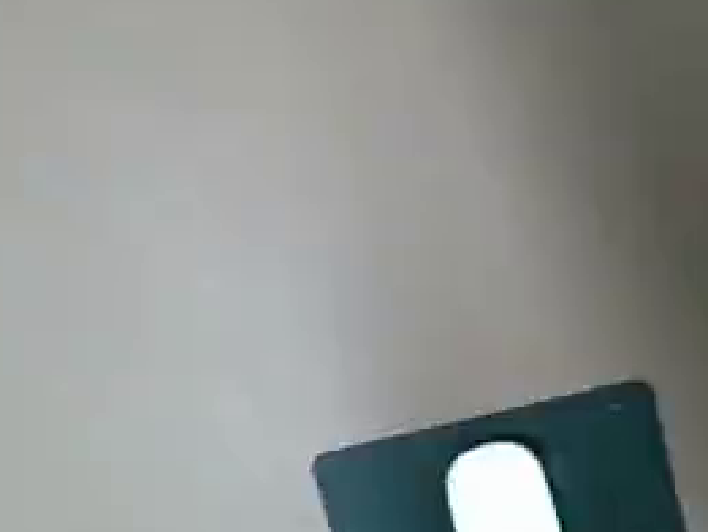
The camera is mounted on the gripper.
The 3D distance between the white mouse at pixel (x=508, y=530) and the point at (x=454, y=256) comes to 16.9cm.
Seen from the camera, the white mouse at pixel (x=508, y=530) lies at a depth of 63.5cm.
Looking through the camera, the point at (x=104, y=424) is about 65.3cm away.
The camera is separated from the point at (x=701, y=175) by 58.5cm.
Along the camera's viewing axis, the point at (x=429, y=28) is 57.9cm out.
